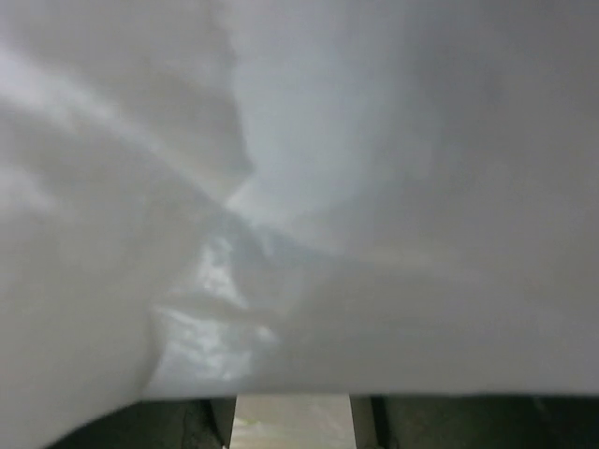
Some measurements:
**Question:** Compute the depth of pixel (562, 429) in camera coordinates.
**Answer:** 1.1 inches

**Question:** Looking at this photo, what's the depth of pixel (284, 18)?
A. 3.4 inches
B. 5.4 inches
**Answer:** B

**Question:** Estimate how far from the lens pixel (365, 79) is.
A. 8.4 inches
B. 5.5 inches
**Answer:** B

**Question:** Pixel (357, 49) — depth?
A. 5.4 inches
B. 8.6 inches
**Answer:** A

**Question:** Where along the depth axis is pixel (231, 30), counting from the camera?
A. 5.6 inches
B. 2.9 inches
C. 1.5 inches
**Answer:** A

**Question:** For this image, determine the depth of pixel (283, 47).
A. 5.5 inches
B. 3.0 inches
**Answer:** A

